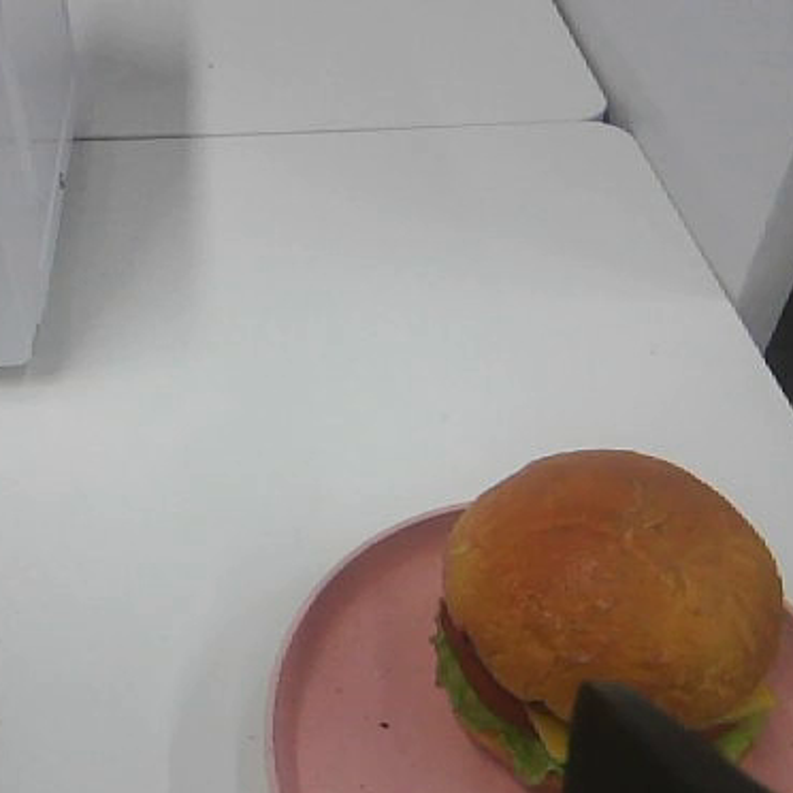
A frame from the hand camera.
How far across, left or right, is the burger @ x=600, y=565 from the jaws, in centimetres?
9.5 cm to the right or so.

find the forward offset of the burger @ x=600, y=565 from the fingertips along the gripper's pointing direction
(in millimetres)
169 mm or so.

